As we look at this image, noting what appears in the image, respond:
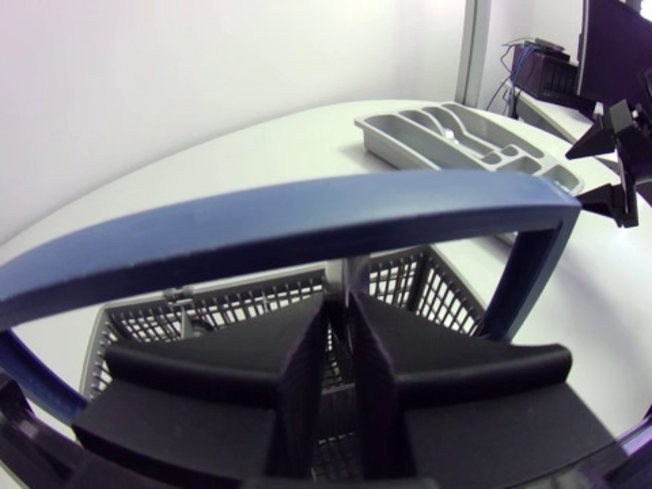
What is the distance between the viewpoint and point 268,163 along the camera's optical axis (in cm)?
51.8

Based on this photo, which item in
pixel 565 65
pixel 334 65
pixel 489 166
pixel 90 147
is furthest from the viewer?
pixel 565 65

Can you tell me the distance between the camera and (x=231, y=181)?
481 mm

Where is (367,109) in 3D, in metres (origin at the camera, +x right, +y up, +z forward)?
(0.104, 0.343, 0.725)

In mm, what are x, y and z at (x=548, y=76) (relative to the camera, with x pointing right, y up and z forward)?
(876, 647, 845)

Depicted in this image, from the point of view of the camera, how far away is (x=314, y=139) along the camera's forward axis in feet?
1.93

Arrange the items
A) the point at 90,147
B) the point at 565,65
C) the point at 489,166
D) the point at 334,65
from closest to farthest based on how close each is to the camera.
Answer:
the point at 489,166
the point at 90,147
the point at 334,65
the point at 565,65

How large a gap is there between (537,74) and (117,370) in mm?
1376

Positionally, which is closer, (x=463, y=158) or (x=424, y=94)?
(x=463, y=158)

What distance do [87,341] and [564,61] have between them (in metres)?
1.56

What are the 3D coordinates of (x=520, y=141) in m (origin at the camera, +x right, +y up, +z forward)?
(0.387, 0.198, 0.498)

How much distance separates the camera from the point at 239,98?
61.9 cm

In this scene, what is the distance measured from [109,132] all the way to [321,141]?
437 millimetres

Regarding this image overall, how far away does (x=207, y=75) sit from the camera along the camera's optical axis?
0.54 meters

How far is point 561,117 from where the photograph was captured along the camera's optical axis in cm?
79.4

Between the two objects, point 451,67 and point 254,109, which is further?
point 451,67

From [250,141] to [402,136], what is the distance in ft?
1.00

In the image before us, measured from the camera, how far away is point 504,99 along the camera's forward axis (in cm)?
114.5

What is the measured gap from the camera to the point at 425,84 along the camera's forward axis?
977 millimetres

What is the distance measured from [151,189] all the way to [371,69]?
2.258 feet

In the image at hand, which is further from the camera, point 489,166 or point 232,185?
point 232,185

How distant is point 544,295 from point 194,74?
2.305ft

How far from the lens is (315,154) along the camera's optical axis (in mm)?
538
